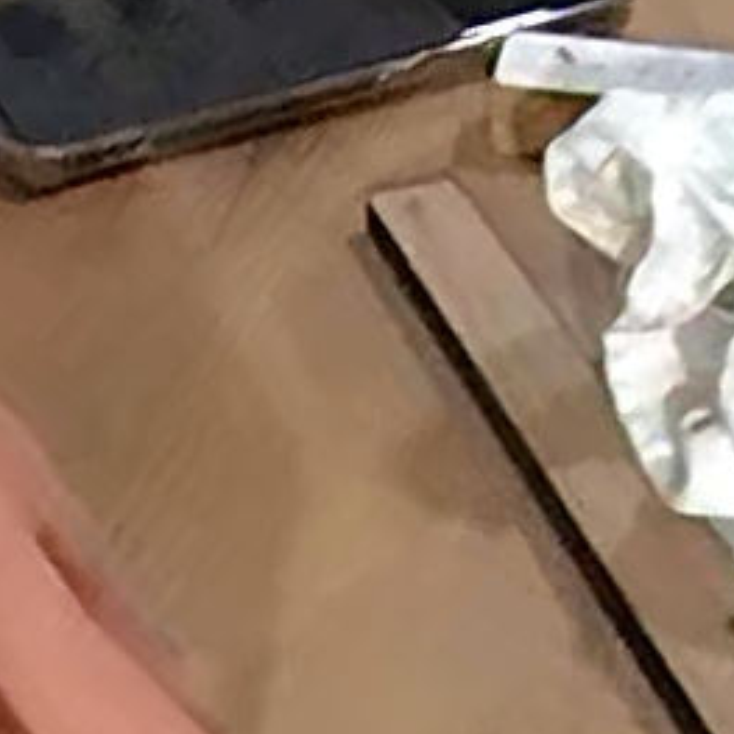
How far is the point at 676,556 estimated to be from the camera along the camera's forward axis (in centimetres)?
26.2

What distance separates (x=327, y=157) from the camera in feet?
1.20

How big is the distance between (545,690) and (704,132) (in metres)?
0.10

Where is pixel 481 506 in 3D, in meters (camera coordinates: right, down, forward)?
(0.020, 0.024, 0.282)

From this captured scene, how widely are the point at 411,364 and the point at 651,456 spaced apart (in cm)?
5.7

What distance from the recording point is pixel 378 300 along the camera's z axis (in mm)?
329

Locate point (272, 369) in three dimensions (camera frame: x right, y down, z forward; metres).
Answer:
(-0.018, 0.000, 0.314)

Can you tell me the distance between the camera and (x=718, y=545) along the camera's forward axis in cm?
26.4

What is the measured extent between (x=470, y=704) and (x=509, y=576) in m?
0.03

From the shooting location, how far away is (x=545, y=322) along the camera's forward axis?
311 millimetres

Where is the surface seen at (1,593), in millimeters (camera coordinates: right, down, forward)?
(-37, 23, 171)

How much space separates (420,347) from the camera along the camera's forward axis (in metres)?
0.32

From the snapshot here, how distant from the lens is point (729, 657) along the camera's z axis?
24.4 centimetres

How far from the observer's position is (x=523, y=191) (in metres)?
0.36

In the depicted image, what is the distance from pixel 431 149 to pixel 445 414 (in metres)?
0.09

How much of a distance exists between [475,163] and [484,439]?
0.09 metres

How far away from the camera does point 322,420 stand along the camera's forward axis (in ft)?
0.99
